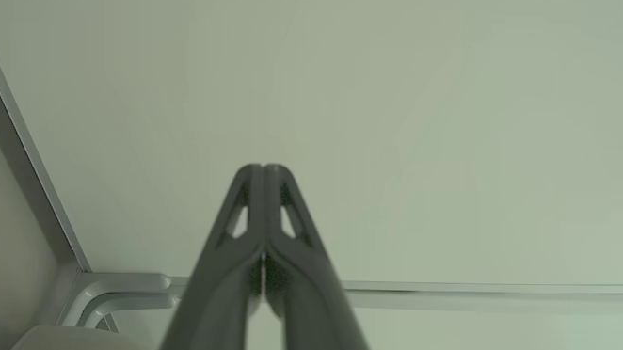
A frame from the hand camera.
Is pixel 216,155 more than 30 centimetres from where the picture was taken?
A: No
B: Yes
-> B
So how far away from us is pixel 161,1 in this picture?
A: 52.4 centimetres
B: 191.5 centimetres
C: 124.3 centimetres
D: 80.7 centimetres
-> A
Need depth of pixel 394,132 from the camera.
A: 38.6 centimetres
B: 64.7 centimetres
-> B
What is the true 3D distance from pixel 493,73 to pixel 132,332?
A: 21.5 centimetres
B: 81.0 centimetres
C: 11.1 centimetres
D: 41.8 centimetres
-> B
Is pixel 29,139 farther from the camera than pixel 132,332, or is it the other way around?
A: pixel 29,139
B: pixel 132,332
-> B
Pixel 475,175 — depth?
A: 237.2 centimetres
B: 128.1 centimetres
C: 69.1 centimetres
-> C
Estimate, in the real 3D scene, the distance from pixel 475,175 to pixel 161,1.
A: 213.8 centimetres
B: 80.1 centimetres
C: 130.8 centimetres
D: 49.0 centimetres
-> D
